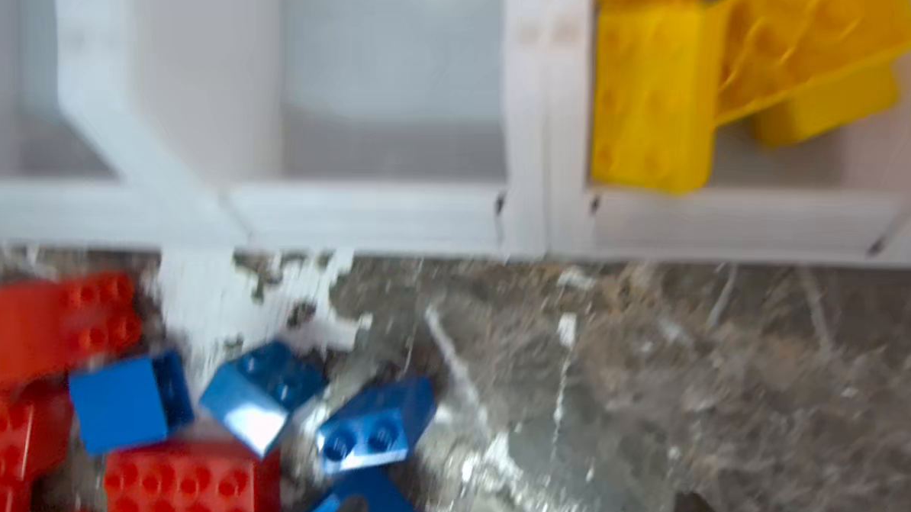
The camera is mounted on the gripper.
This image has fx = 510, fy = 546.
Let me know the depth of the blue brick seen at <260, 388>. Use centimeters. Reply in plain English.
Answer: In this image, the depth of the blue brick seen at <260, 388> is roughly 18.8 centimeters.
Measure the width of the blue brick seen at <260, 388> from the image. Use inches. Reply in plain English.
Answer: In reality, the blue brick seen at <260, 388> is 1.2 inches wide.
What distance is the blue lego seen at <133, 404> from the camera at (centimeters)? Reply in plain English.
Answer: The blue lego seen at <133, 404> is at a depth of 20.9 centimeters.
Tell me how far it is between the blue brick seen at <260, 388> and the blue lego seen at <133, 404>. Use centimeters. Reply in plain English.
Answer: The estimated distance from the blue lego seen at <133, 404> to the blue brick seen at <260, 388> is 6.7 centimeters.
